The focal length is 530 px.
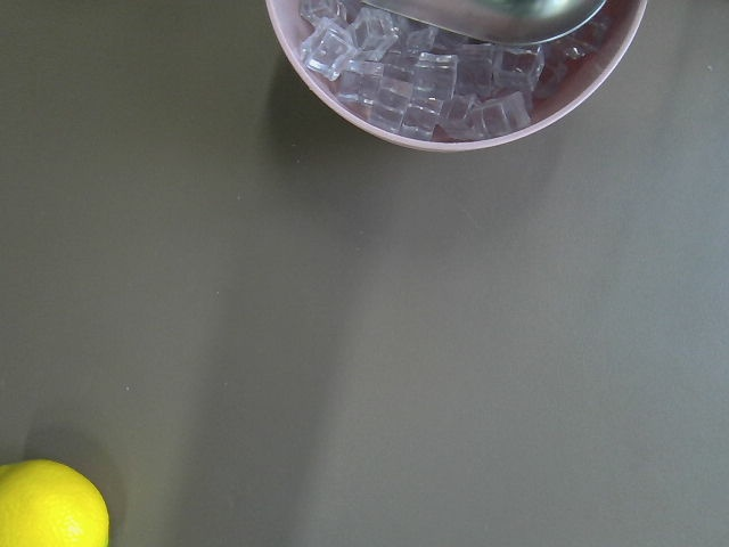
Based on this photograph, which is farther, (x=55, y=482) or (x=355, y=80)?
(x=55, y=482)

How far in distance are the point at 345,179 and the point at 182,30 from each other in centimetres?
15.9

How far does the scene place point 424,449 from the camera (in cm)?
36.8

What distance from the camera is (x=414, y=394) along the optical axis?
368mm

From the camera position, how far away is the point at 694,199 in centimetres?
35.7

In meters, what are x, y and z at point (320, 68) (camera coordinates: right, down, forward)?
(-0.027, -0.119, 0.309)

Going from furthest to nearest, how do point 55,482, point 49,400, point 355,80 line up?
point 49,400 > point 55,482 > point 355,80

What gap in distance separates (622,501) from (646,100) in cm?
27.5

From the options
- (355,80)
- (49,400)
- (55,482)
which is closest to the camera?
(355,80)

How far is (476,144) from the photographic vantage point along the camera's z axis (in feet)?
0.887

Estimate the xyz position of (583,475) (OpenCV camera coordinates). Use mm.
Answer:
(150, 140, 361)

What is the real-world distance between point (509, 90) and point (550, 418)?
0.219 m

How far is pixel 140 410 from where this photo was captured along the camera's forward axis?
37.9 cm

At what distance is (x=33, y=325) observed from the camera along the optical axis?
0.383 meters

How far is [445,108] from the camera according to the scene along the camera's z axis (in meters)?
0.312

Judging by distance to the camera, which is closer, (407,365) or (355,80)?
(355,80)

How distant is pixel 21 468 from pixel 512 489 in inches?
12.98

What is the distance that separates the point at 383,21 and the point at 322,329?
0.202 metres

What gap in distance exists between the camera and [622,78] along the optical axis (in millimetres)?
360

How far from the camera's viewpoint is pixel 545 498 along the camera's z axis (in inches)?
14.29

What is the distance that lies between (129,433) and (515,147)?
1.119ft

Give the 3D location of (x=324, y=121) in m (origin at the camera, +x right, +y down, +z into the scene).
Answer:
(-0.029, -0.106, 0.371)
